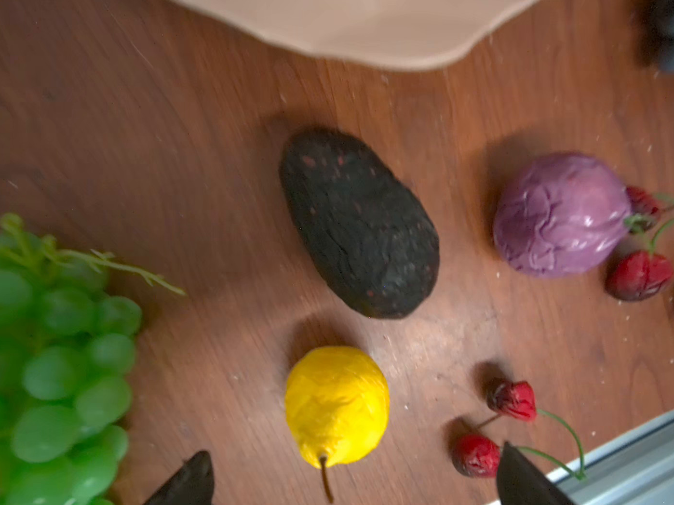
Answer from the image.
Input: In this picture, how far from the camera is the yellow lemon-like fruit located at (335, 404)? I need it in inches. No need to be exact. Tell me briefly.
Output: About 6 inches from the camera.
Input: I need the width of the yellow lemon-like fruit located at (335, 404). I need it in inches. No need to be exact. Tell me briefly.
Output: 2 inches or so.
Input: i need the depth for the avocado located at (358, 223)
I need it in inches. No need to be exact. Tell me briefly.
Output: Somewhere near 5 inches.
